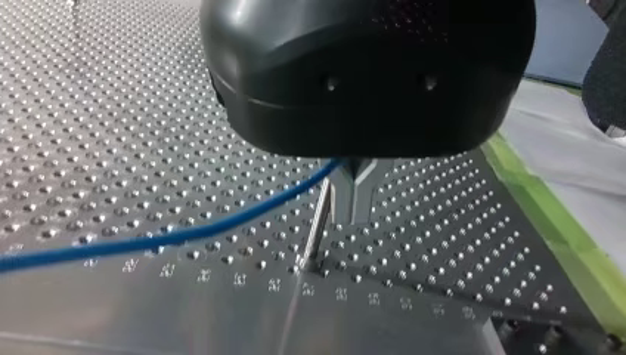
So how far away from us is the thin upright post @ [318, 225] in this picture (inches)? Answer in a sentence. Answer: It's 10.4 inches away.
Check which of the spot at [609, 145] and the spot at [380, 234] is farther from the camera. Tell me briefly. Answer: Probably the spot at [609, 145].
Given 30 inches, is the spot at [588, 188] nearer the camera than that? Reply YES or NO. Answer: YES
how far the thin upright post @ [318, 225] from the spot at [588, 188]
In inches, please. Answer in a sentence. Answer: My estimate is 13.8 inches.
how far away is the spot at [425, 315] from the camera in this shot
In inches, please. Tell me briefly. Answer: About 10.4 inches from the camera.
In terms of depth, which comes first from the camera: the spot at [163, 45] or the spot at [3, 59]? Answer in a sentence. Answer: The spot at [3, 59] is in front.
